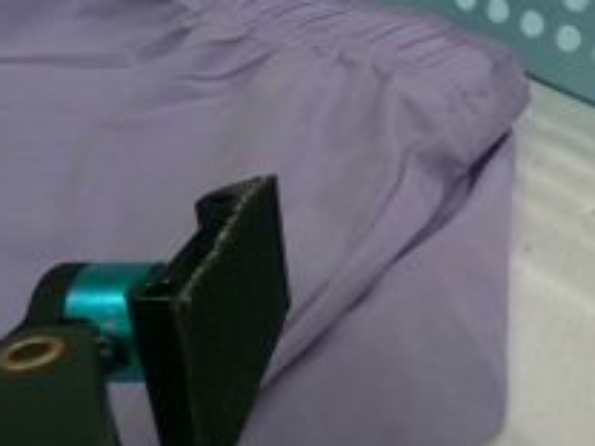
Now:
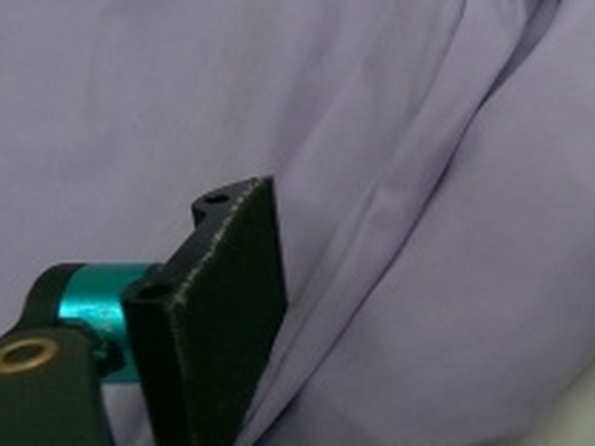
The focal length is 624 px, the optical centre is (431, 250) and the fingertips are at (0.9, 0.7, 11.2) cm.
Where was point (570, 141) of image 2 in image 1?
[461, 296]
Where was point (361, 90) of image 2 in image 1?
[311, 220]
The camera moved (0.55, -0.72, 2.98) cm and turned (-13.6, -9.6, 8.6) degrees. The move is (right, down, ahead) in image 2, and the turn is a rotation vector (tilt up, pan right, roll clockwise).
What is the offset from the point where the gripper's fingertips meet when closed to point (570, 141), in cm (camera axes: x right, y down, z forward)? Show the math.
In image 1: (461, 296)
Lens distortion: small
With the camera's turn undone = (461, 296) rotated by (13.6, 9.6, -8.6) degrees = (564, 133)
Disparity in y = 133 - 141 = -8 px, too small to triangulate
Depth by eye ≈ 11.0 cm
Right of the camera = (x - centre x) * depth / focal length = (570 - 431) * 11.0 / 624 = 2.5 cm
Down from the camera = (y - centre y) * depth / focal length = (141 - 250) * 11.0 / 624 = -1.9 cm
From the fingertips = (right, down, depth) - fingertips = (2.5, -1.9, 11.0) - (0.9, 0.7, 11.2) = (1.6, -2.6, -0.2) cm
Between the fingers? no
